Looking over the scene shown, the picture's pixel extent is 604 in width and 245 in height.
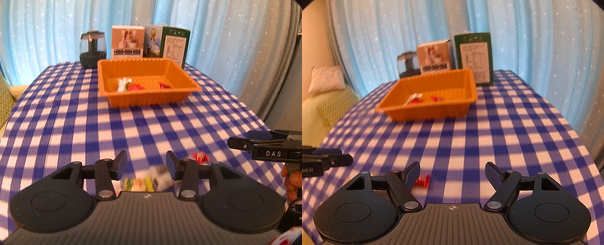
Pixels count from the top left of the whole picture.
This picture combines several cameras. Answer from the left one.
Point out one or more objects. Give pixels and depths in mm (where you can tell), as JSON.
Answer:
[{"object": "orange tray", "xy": [121, 102], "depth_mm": 342}, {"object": "red candy", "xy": [199, 156], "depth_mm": 246}, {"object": "white box", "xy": [128, 42], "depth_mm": 507}, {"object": "white snack", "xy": [121, 84], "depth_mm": 401}, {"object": "green box", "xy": [170, 44], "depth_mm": 478}, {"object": "dark glass jar", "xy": [92, 50]}]

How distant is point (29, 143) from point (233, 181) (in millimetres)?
354

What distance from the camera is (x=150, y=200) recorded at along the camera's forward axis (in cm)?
5.5

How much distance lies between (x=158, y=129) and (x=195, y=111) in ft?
0.472

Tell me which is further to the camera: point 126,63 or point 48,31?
point 48,31

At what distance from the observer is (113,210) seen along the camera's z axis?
48 millimetres

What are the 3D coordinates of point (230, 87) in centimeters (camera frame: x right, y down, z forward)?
(66.9, -25.9, 97.6)

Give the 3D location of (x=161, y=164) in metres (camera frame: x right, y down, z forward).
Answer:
(0.026, 0.082, 0.247)

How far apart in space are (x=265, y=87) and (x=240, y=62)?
0.363 metres

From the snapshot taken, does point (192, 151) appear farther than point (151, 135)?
No

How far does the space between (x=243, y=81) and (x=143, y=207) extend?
130.4 cm

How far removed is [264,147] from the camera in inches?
4.97

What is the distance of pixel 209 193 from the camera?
0.056m

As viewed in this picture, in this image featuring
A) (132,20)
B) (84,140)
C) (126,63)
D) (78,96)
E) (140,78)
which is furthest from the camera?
(132,20)

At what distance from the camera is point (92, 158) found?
0.781ft

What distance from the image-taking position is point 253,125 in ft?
1.214

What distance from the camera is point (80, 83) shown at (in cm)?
44.0

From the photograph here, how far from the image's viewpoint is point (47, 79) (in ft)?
1.520
